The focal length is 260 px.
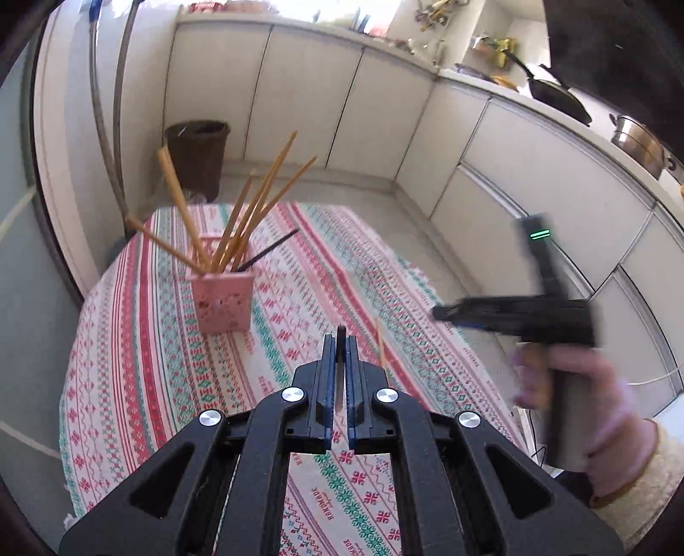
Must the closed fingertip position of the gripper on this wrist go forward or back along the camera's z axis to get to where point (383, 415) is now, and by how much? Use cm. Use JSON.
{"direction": "back", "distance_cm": 6.0}

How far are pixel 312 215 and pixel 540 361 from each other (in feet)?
1.621

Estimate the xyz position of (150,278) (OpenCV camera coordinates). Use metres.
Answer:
(-0.294, -0.002, 0.327)

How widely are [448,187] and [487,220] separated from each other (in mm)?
265

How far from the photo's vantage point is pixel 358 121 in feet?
3.551

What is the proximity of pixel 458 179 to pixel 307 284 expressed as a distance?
87.5 centimetres

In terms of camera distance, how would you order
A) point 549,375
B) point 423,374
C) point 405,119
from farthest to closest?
1. point 405,119
2. point 423,374
3. point 549,375

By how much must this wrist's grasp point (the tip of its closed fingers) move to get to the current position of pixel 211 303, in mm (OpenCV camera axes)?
(-144, -8, 135)

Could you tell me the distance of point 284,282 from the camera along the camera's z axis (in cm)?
39.8

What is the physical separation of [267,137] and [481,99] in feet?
3.074

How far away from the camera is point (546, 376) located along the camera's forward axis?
154 mm

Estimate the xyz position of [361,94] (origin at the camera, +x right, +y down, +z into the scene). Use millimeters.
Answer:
(88, -838, 980)

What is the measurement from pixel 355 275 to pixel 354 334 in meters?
0.117

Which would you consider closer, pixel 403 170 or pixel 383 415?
pixel 383 415

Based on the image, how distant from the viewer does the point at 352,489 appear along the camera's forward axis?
217 mm

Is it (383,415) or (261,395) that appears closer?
(383,415)

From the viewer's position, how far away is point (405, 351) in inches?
14.79

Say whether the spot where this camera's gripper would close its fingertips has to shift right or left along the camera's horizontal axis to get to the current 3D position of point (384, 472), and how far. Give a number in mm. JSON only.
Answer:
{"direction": "right", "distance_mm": 49}

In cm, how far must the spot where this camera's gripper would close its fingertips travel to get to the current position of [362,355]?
23.1

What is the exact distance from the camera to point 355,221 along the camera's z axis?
1.928 ft

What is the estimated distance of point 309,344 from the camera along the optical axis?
0.339 meters

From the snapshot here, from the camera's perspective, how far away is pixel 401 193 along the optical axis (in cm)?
136.5

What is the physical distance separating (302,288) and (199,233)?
0.709ft

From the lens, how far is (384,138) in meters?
1.183

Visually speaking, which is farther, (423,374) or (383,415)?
(423,374)

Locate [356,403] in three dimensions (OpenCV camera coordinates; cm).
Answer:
(0.4, 3.8, 7.4)

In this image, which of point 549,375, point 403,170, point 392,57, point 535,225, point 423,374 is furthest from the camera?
point 403,170
